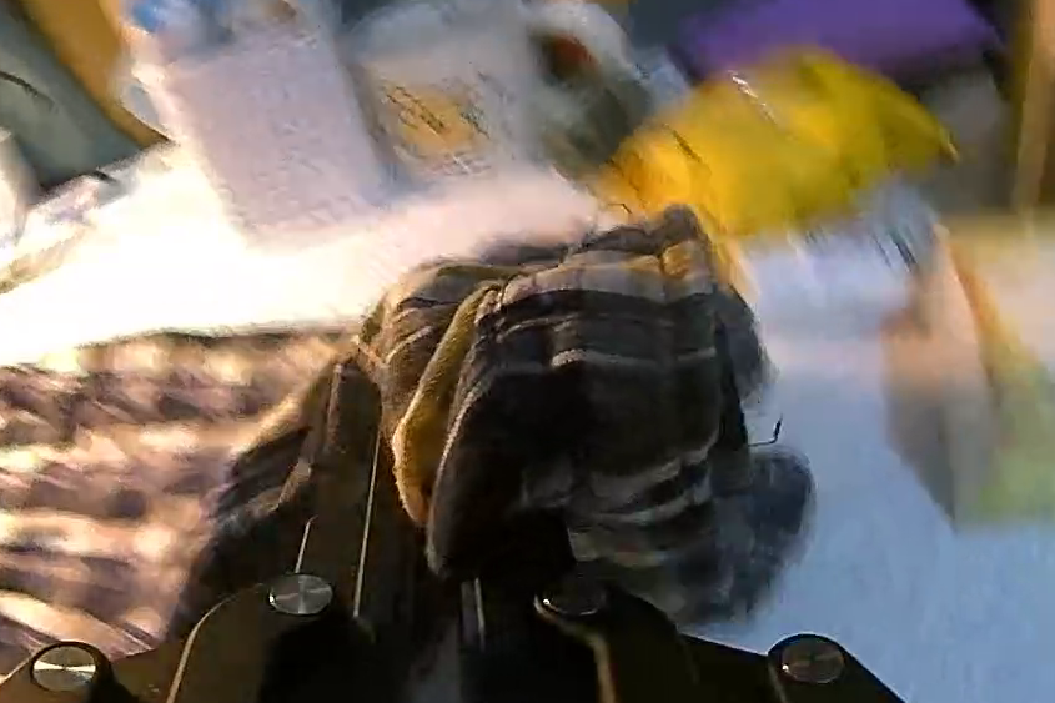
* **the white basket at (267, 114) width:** 0.090 m
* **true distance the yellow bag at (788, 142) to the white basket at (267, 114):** 0.241 m
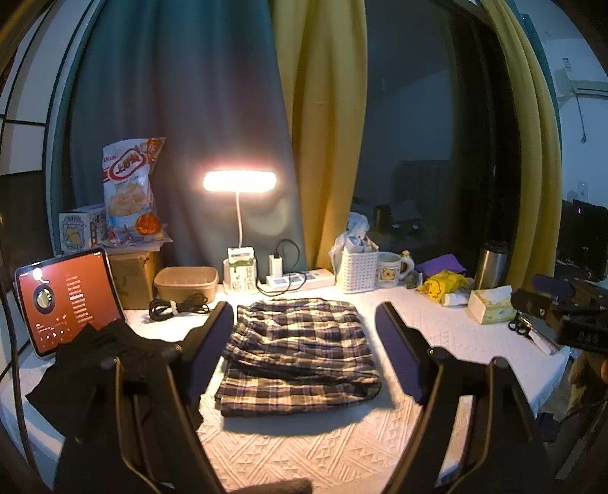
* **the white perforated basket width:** 0.105 m
